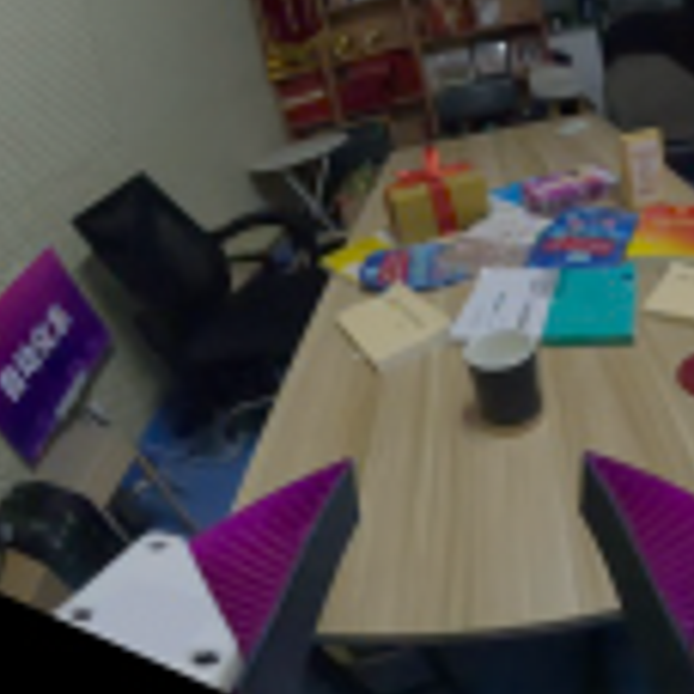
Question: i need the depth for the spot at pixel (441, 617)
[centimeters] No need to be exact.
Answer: Depth: 42cm.

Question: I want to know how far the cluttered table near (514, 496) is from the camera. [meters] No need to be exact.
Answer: About 0.51m from the camera.

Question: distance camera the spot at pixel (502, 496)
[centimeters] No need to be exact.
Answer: 52cm from the camera.

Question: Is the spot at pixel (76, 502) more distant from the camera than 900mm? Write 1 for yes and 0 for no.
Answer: 1

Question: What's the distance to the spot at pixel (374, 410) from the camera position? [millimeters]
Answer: Roughly 716mm from the viewpoint.

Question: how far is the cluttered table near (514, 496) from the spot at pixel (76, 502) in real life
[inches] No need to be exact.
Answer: Approximately 42in.

